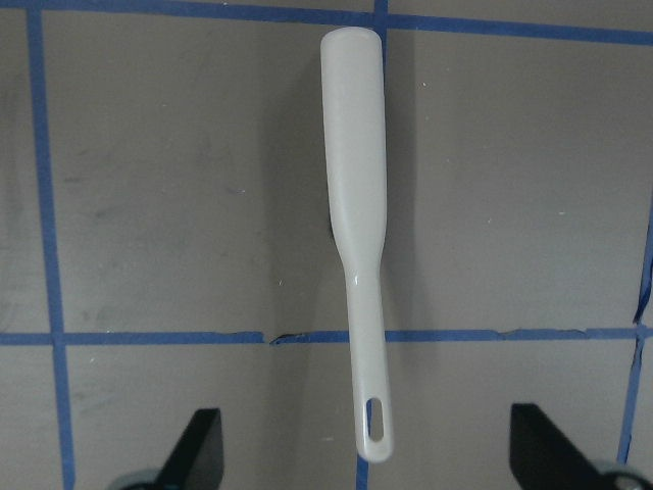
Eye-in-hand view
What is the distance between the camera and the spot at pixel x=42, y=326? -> roughly 35.3 centimetres
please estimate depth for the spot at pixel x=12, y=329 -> roughly 35.1 centimetres
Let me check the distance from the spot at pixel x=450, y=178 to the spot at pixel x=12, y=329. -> roughly 34.9 centimetres
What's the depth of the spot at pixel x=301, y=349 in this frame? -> roughly 37.7 centimetres
